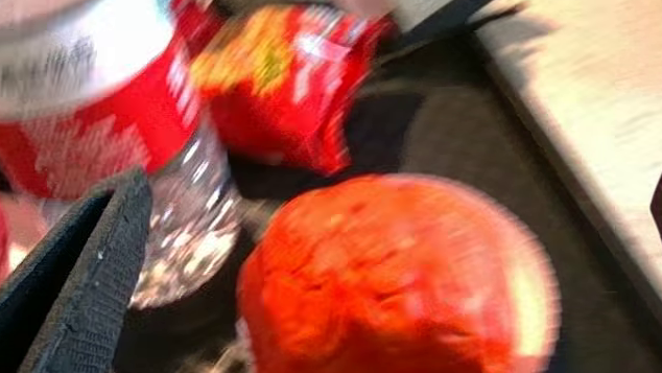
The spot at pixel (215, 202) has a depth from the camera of 244 mm.
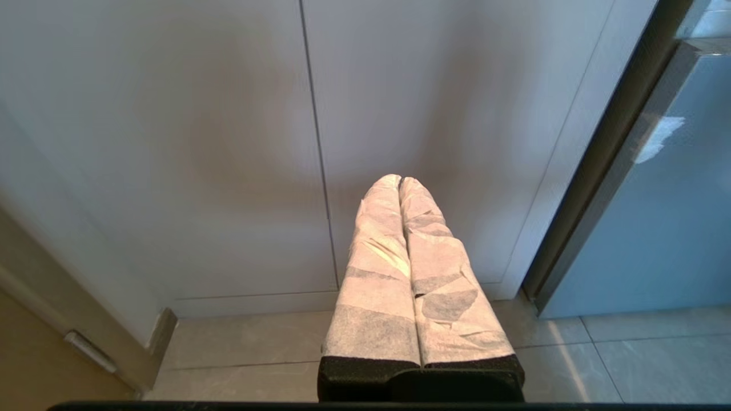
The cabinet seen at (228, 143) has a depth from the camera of 698 mm.
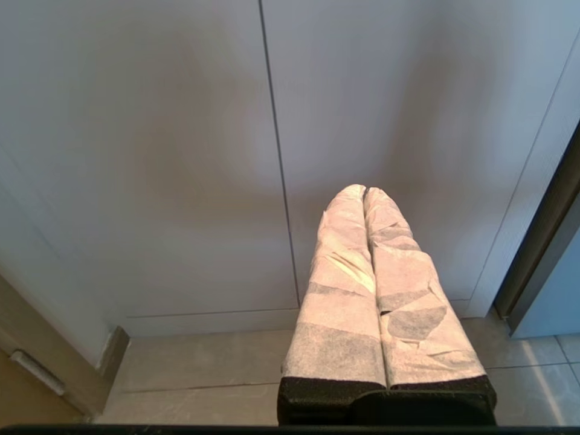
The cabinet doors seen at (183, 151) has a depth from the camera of 717 mm.
